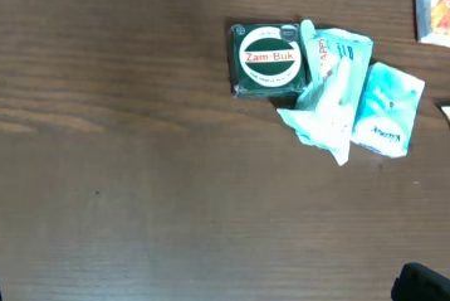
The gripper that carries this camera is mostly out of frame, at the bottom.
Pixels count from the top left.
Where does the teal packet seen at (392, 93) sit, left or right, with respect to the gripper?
Going by the photo, right.
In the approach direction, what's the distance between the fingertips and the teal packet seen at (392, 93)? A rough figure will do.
About 11 in.
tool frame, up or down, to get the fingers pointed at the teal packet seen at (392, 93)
Move down.
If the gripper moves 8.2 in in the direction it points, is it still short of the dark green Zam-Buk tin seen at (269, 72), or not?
yes
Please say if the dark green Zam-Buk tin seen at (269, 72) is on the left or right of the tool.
I'd say right.
